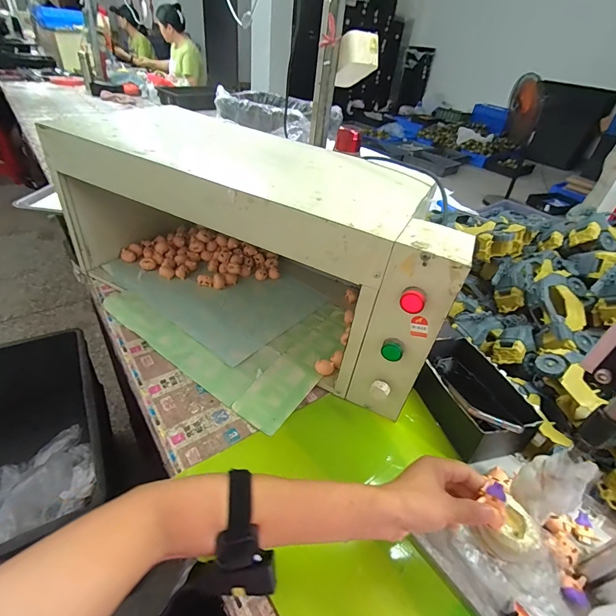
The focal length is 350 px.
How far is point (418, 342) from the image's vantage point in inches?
17.38

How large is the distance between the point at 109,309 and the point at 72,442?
0.458 m

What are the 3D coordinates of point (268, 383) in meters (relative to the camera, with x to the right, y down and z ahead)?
(-0.062, 0.117, 0.549)

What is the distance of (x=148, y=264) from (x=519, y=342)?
2.379 feet

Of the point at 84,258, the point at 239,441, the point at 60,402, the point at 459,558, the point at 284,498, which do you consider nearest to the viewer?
the point at 284,498

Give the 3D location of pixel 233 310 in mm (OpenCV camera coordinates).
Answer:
(-142, 5, 677)

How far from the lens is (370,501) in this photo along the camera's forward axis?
0.330m

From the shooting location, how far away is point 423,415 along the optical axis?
0.548 meters

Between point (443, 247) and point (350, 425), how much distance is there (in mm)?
298

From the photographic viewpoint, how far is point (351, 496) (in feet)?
1.084

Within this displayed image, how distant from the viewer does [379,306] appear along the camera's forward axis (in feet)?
1.446

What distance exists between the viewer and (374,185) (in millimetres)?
516

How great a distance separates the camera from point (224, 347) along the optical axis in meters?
0.590

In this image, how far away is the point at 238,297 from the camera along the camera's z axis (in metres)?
0.711

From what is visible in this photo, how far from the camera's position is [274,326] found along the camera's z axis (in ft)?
2.123

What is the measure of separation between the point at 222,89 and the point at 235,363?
1750 millimetres

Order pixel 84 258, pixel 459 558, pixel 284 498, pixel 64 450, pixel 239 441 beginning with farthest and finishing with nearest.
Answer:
1. pixel 64 450
2. pixel 84 258
3. pixel 239 441
4. pixel 459 558
5. pixel 284 498

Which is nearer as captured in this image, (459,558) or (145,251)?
(459,558)

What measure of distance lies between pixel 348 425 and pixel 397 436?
74 millimetres

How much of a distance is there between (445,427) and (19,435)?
111.2 centimetres

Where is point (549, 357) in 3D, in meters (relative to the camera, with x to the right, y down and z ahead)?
(0.373, 0.077, 0.545)

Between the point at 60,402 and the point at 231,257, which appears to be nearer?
the point at 231,257
